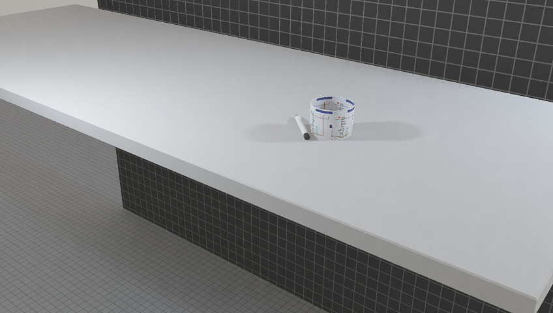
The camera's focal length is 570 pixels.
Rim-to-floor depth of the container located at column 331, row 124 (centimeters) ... 5
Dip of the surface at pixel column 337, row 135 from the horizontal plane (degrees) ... 85
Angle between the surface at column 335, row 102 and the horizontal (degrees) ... 89
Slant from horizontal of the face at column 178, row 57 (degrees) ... 0
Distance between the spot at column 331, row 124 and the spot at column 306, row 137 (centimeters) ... 5
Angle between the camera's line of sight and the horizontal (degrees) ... 25
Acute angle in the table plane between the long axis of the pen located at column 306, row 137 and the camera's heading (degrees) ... 8
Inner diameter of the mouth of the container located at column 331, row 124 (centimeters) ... 7
